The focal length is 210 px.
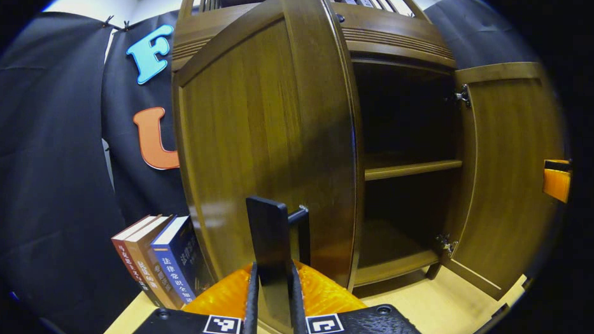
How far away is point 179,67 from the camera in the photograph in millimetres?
236

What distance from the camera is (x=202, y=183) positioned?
25.7 centimetres

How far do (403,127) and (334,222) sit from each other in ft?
1.706

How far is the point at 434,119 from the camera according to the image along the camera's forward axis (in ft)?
1.299

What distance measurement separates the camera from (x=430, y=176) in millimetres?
455

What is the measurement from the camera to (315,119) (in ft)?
0.424

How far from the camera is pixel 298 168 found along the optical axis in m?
0.144

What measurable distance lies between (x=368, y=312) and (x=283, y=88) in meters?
0.160

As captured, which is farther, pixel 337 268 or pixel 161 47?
pixel 161 47

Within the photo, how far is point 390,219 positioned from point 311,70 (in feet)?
2.201

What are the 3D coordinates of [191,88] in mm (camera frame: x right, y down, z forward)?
(-137, -122, 228)

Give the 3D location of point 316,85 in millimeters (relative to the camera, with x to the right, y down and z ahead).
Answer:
(13, -61, 124)

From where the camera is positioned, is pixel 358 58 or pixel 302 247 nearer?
pixel 302 247

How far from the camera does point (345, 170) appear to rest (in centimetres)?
12.4

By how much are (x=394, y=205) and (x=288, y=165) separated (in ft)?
2.028

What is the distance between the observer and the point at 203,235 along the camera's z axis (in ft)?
0.953

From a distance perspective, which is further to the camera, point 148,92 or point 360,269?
point 148,92

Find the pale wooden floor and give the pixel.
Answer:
[444,313]
